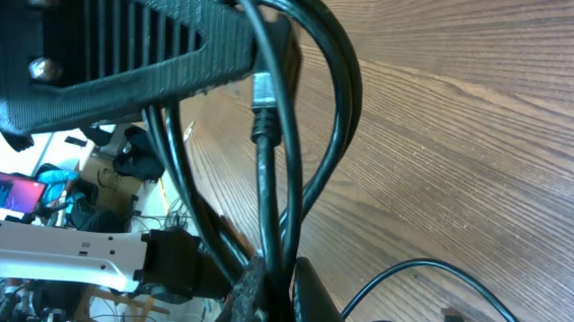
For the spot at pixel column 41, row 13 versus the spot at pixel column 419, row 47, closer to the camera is the spot at pixel column 41, row 13.
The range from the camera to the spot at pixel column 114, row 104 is 9.6 cm.
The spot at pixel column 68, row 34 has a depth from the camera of 9.6 cm.
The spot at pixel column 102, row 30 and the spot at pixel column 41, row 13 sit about 1.6 cm from each other.
